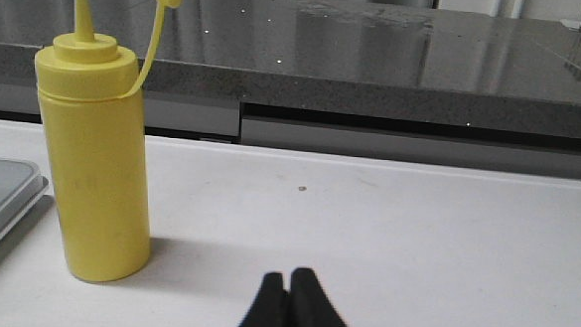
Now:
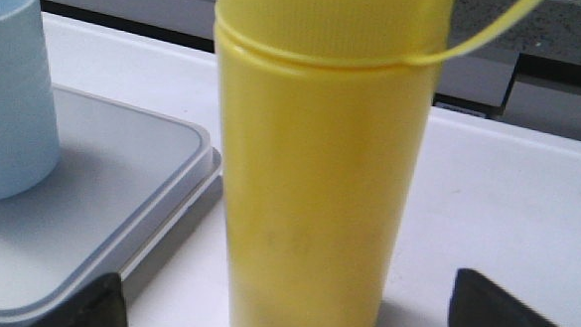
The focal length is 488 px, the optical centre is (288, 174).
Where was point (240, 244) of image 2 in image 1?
[62, 191]
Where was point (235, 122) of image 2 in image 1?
[51, 129]
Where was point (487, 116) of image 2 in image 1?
[231, 142]
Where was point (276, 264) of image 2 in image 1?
[81, 197]
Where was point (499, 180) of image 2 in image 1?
[233, 174]
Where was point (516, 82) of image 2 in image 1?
[244, 120]
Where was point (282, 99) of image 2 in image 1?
[69, 116]
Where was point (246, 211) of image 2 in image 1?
[62, 171]
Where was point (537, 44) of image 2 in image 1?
[244, 95]
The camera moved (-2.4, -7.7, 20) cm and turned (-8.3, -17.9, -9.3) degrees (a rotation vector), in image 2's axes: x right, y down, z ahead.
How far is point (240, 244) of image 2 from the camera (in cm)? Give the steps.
Match in image 1: (62, 191)
Lens distortion: small
With the camera's turn undone = (62, 191) rotated by (8.3, 17.9, 9.3) degrees = (233, 99)
Disparity in y = 99 - 244 = -145 px
Pixels from centre = 99 - 174 = -75 px
Depth = (focal length × move down - pixels from centre × move ahead) / disparity = (488 × (-7.7) - (-75) × 20) / (-145) = (-3757.6 - (-1500)) / (-145) = -2257.6 / (-145) = 15.6 cm
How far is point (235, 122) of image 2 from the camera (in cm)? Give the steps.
Match in image 1: (51, 129)
Lens distortion: small
With the camera's turn undone = (51, 129) rotated by (8.3, 17.9, 9.3) degrees = (230, 40)
Disparity in y = 40 - 122 = -82 px
Pixels from centre = 40 - 174 = -134 px
Depth = (focal length × move down - pixels from centre × move ahead) / disparity = (488 × (-7.7) - (-134) × 20) / (-82) = (-3757.6 - (-2680)) / (-82) = -1077.6 / (-82) = 13.1 cm
